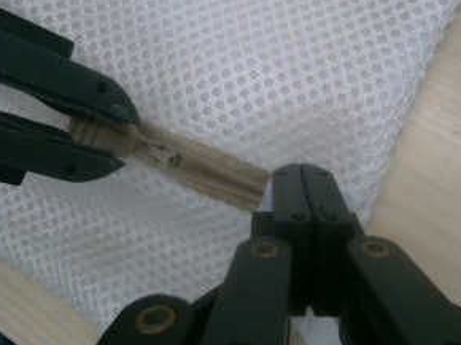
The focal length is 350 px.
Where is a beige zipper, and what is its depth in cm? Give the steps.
Location: (205, 169)
Endpoints: (162, 170), (176, 136)
Span in the image = sqrt((176 - 162)^2 + (170 - 136)^2) = 37 px
Physical span: about 1.2 cm
Distance from the camera = focal length * physical span / span in the image = 350 * 1.2 / 37 = 11.4 cm
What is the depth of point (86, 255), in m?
0.120
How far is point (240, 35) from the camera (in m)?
0.116
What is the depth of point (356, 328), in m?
0.064
